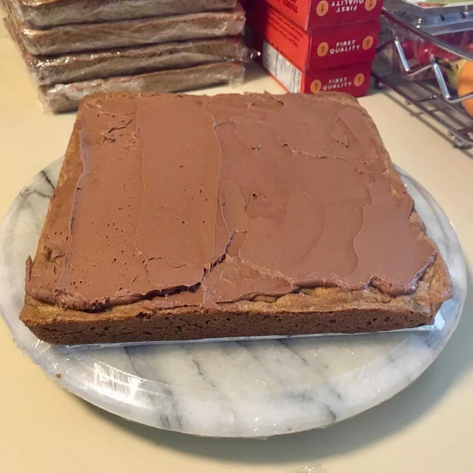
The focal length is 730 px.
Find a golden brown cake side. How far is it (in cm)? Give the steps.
Position in the image: (239, 312)
Edges: (27, 302), (451, 292)
Apparent size = sqrt((451 - 27)^2 + (302 - 292)^2) = 424 px
Real size ≈ 24.5 cm
Depth = focal length * real size / apparent size = 730 * 24.5 / 424 = 42.2 cm
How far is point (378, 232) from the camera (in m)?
0.439
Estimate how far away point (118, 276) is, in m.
0.417
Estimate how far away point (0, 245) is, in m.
0.465
